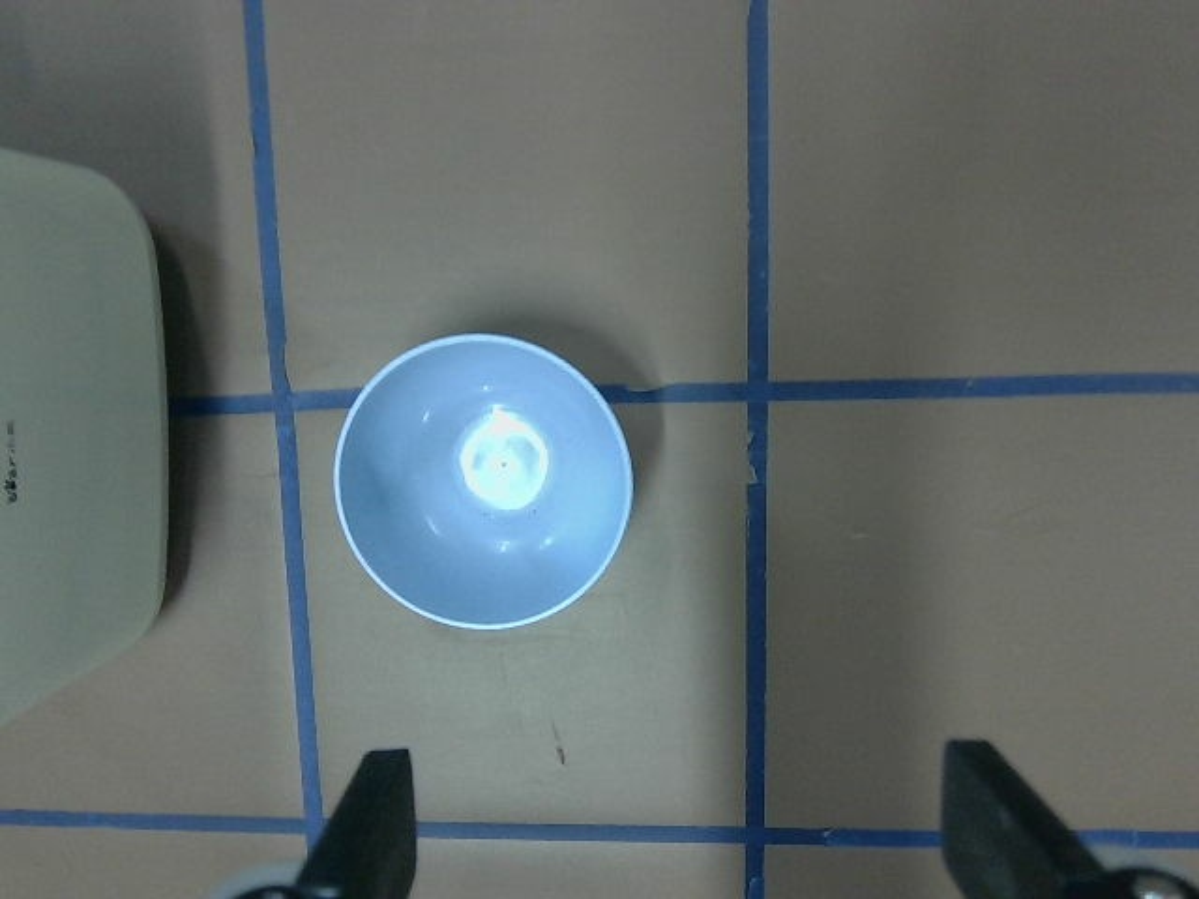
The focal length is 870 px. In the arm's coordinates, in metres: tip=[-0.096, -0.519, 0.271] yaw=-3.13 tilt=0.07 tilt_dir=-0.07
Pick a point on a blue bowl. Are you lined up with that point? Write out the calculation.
Blue bowl: pixel (484, 469)
Going straight down, the gripper lands at: (669, 506)
Error right in the image ≈ -0.093 m
Error up in the image ≈ 0.021 m
Image right, in the arm's axes = (cos(yaw), sin(yaw)) = (cos(-3.13), sin(-3.13)) = (-1.000, -0.012)
Image up, in the arm's axes = (-sin(yaw), cos(yaw)) = (0.012, -1.000)
Move = error right × image right + error up × image up = -0.093 × (-1.000, -0.012) + 0.021 × (0.012, -1.000) = (0.093, -0.020) m
Goal = tip + move = (-0.096, -0.519) + (0.093, -0.020) = (-0.003, -0.539) m
Length of the move = √(0.093² + (-0.020)²) = 0.095 m
Lined up (within 0.02 m)? 0.095 ≥ 0.02, so no
